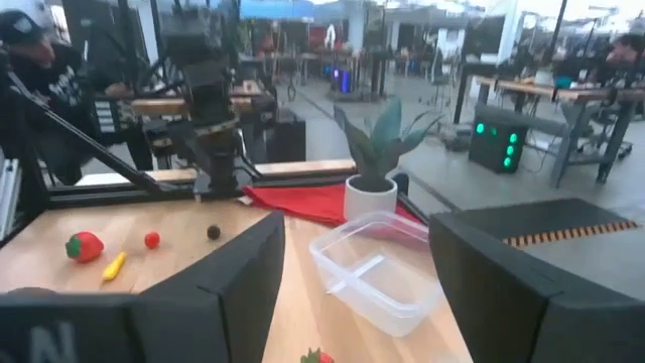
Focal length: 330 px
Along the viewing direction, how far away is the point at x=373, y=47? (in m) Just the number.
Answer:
4.752
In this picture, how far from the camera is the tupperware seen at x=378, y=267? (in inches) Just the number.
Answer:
19.9
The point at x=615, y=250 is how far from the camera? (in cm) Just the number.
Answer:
202.6
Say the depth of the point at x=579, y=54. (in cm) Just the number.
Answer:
318.6
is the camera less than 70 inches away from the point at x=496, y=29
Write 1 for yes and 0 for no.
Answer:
0
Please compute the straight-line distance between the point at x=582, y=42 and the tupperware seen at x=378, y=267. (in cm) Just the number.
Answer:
426.1
